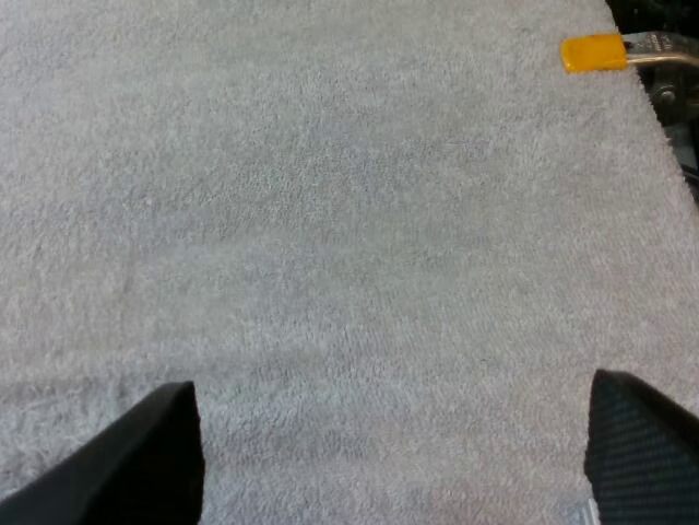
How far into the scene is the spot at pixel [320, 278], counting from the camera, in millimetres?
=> Around 327 millimetres.
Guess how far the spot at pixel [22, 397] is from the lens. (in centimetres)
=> About 31.6 centimetres.
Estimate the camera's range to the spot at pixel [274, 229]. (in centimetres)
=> 35.0 centimetres from the camera.
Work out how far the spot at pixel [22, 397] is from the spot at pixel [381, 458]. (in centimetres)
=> About 17.4 centimetres.
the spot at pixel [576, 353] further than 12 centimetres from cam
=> Yes.
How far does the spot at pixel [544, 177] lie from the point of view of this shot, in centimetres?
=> Close to 34.1 centimetres.
